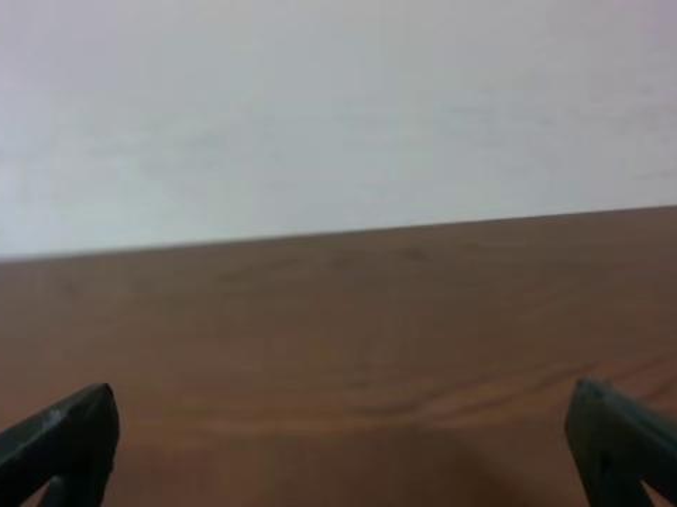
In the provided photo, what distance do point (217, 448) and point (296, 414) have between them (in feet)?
0.196

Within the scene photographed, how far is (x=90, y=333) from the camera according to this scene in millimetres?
456

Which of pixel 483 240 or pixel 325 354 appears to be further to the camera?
pixel 483 240

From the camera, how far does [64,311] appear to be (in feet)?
1.626

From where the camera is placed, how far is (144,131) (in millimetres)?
557

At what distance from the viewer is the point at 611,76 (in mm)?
556

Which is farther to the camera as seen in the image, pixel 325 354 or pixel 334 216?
pixel 334 216

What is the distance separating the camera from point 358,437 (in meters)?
0.318

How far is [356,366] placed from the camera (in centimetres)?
38.2

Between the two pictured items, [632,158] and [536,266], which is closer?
[536,266]

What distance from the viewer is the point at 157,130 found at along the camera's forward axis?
0.556 m

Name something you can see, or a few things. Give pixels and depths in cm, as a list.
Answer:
- white wall [343,113]: 55.6 cm

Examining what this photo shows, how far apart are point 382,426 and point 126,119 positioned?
0.464 metres

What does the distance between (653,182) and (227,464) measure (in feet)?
2.097

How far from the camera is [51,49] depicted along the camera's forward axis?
51.7 centimetres

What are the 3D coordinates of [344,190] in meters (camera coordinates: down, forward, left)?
(-0.082, 0.599, -0.009)

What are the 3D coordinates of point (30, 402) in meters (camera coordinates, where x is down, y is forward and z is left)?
(0.122, 0.373, 0.253)

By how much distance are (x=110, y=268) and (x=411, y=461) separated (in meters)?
0.457
